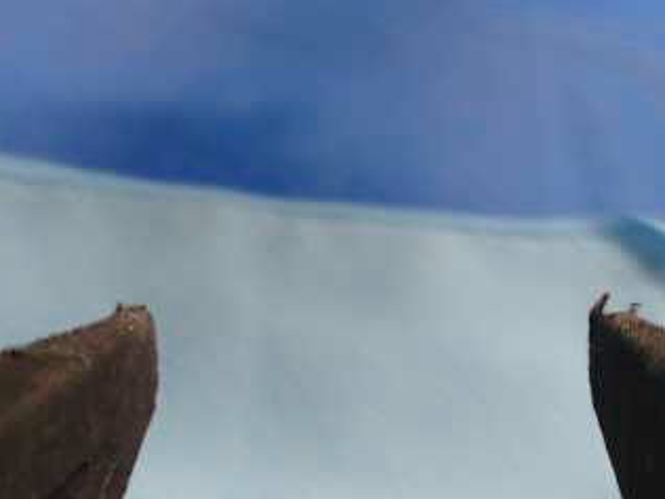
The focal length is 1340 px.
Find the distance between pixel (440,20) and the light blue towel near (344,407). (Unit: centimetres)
Best guess: 21.4 centimetres.
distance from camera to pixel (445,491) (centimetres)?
That's 34.5 centimetres.
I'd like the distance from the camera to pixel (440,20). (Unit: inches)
The depth is 20.8 inches.
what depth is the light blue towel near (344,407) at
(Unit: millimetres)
Maybe 365 millimetres.
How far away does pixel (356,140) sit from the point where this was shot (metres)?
Pixel (356,140) sits about 0.472 metres away.
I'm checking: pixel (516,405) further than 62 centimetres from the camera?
No.
